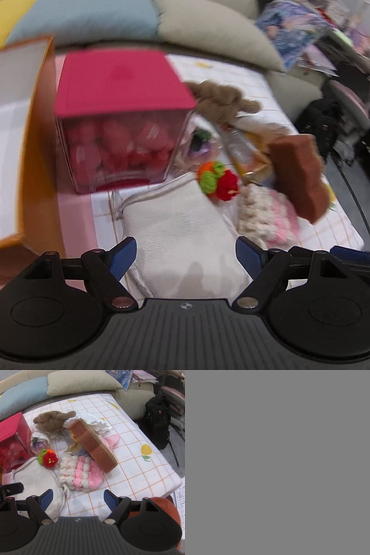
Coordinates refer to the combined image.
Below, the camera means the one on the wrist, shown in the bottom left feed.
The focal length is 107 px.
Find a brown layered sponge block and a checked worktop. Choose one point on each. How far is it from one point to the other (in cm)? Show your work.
Brown layered sponge block: pixel (93, 445), depth ≈ 19.0 cm
Checked worktop: pixel (130, 461), depth ≈ 25.6 cm
Difference across the image ≈ 11.1 cm
Depth difference = 25.6 − 19.0 = 6.6 cm
Distance = √(difference across the image² + depth difference²) = √(11.1² + 6.6²) = 12.9 cm
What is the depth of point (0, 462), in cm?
24.9
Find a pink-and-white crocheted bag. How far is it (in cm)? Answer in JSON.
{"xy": [80, 474], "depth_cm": 22.1}
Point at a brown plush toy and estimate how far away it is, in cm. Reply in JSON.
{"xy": [53, 420], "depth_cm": 25.6}
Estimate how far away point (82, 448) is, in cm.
25.8
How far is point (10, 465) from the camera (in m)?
0.274
